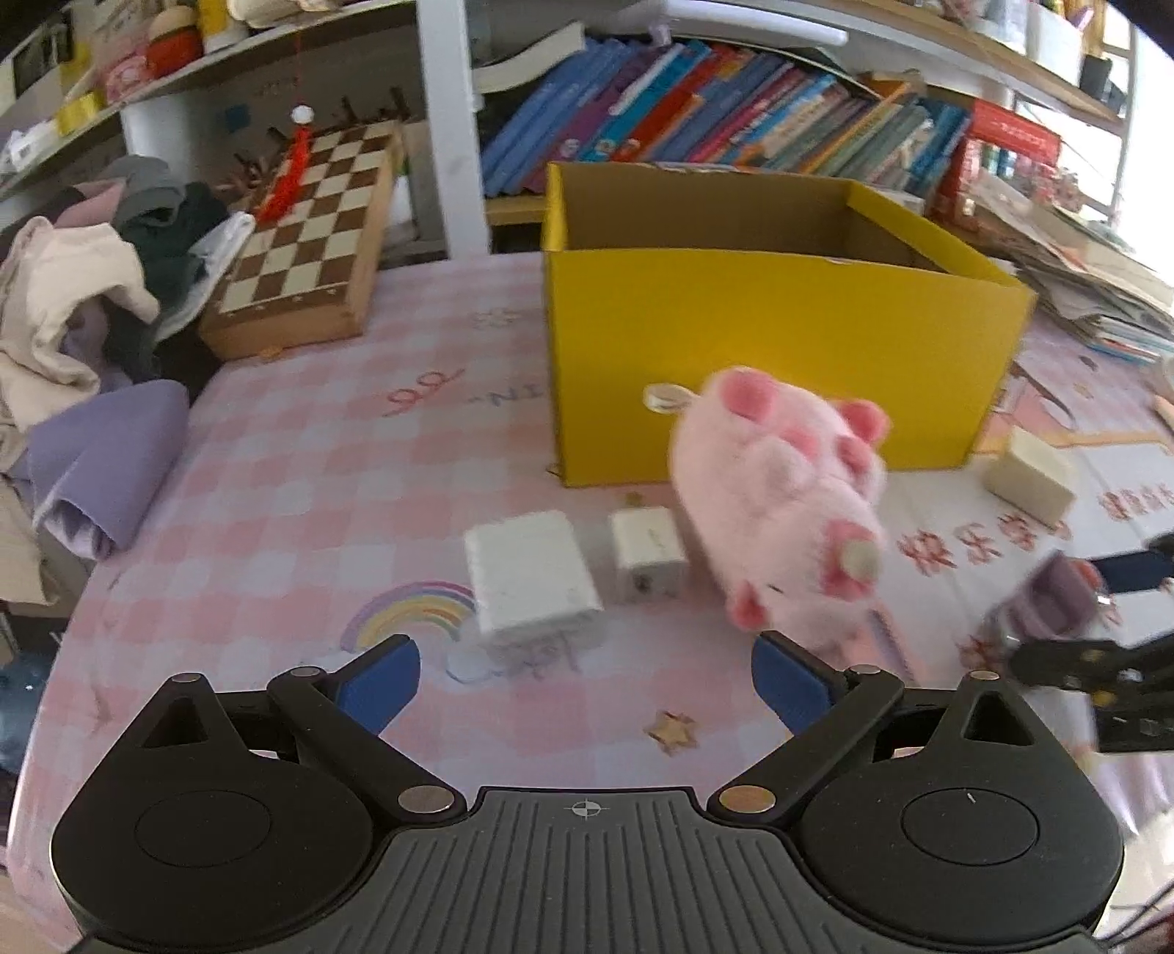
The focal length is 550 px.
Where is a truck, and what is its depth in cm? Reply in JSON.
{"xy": [1048, 605], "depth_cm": 16.1}
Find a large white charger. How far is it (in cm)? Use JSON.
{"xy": [529, 580], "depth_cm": 19.9}
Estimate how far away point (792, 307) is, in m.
0.200
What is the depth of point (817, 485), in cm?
17.8
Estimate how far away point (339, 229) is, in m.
0.385
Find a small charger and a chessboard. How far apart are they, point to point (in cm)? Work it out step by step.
Small charger: pixel (651, 563), depth: about 20.5 cm
Chessboard: pixel (309, 241), depth: about 38.1 cm
Difference in the image plane: about 35.8 cm
Depth difference = 38.1 - 20.5 = 17.6 cm
Total distance = sqrt(difference in the image plane^2 + depth difference^2) = sqrt(35.8^2 + 17.6^2) = 39.9 cm
